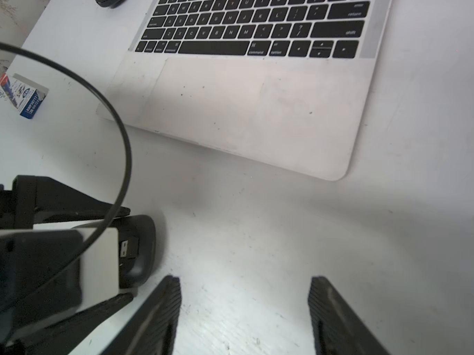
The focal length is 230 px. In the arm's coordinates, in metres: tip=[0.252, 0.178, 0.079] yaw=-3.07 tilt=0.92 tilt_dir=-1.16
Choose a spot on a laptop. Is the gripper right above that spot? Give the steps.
Laptop: at (243, 75)
Going straight down, the gripper lands at: (284, 277)
Error right in the picture: about -0.027 m
Error up in the picture: about 0.163 m
Picture right, in the arm's axes = (cos(yaw), sin(yaw)) = (cos(-3.07), sin(-3.07)) = (-0.997, -0.072)
Picture up, in the arm's axes = (-sin(yaw), cos(yaw)) = (0.072, -0.997)
Move = error right * picture right + error up * picture up = -0.027 * (-0.997, -0.072) + 0.163 * (0.072, -0.997) = (0.039, -0.161) m
Target = tip + move = (0.252, 0.178) + (0.039, -0.161) = (0.291, 0.017) m
Distance to move = sqrt(0.039^2 + (-0.161)^2) = 0.166 m
Lined up (within 0.02 m)? 0.166 >= 0.02, so no
